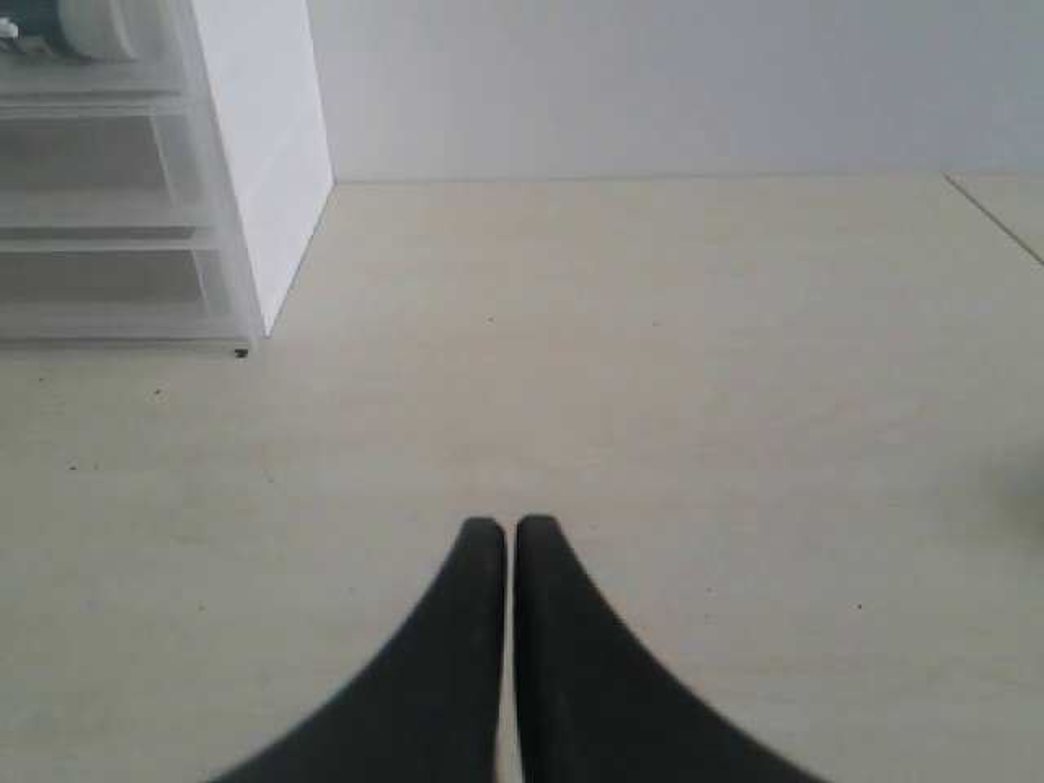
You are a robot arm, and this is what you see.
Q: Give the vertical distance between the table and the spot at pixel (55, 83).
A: 15.4 centimeters
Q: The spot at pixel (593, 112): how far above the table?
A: 6.2 centimeters
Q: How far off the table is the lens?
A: 26.9 centimeters
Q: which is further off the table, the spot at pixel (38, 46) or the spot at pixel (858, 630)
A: the spot at pixel (38, 46)
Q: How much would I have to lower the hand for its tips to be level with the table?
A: 17.4 centimeters
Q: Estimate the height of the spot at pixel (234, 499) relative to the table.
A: 0.0 centimeters
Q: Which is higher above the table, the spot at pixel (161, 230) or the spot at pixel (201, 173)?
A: the spot at pixel (201, 173)
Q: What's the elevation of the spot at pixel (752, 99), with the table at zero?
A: 7.0 centimeters
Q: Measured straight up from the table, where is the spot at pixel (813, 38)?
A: 11.5 centimeters
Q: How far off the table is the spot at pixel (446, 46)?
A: 11.2 centimeters
